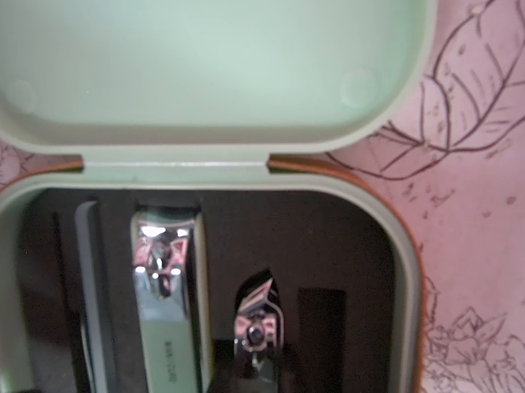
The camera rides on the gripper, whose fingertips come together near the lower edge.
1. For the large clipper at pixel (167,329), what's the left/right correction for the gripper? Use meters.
left: 0.024 m
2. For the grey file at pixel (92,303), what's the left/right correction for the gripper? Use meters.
left: 0.043 m
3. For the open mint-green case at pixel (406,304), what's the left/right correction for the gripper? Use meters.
right: 0.034 m
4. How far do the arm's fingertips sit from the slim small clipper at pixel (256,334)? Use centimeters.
approx. 2.0 cm
